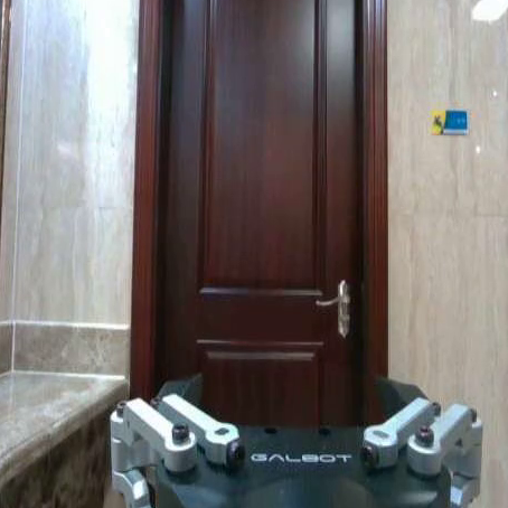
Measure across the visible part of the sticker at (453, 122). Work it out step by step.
Real size ≈ 12.2 cm
Opposite edges: (432, 122), (468, 122)
Apparent size = 468 - 432 = 36 px
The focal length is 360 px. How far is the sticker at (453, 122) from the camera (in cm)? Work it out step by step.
Distance = focal length · real size / apparent size = 360 · 12.2 / 36 = 122.0 cm
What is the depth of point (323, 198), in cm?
127.9
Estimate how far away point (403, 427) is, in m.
0.144
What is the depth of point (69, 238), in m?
1.146
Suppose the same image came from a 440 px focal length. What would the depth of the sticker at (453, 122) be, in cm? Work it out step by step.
Distance = focal length · real size / apparent size = 440 · 12.2 / 36 = 149.1 cm
